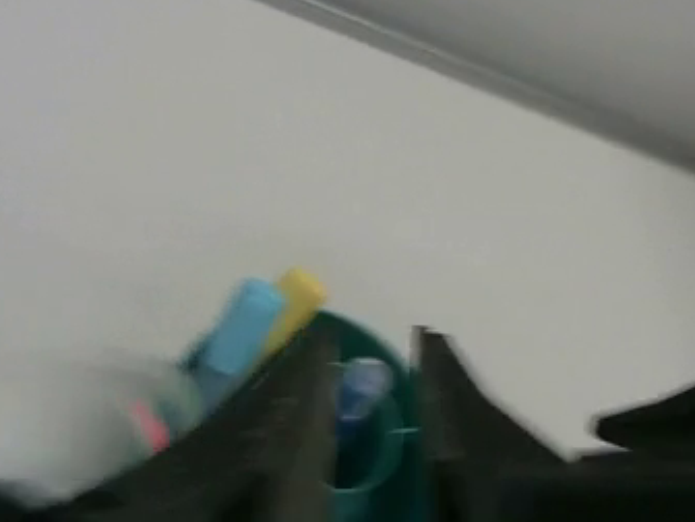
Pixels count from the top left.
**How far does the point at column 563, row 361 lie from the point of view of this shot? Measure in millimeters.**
623 millimeters

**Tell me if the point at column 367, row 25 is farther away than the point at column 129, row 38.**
yes

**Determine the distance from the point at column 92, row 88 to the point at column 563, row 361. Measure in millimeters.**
397 millimeters

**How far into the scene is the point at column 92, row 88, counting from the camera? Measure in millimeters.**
554 millimeters

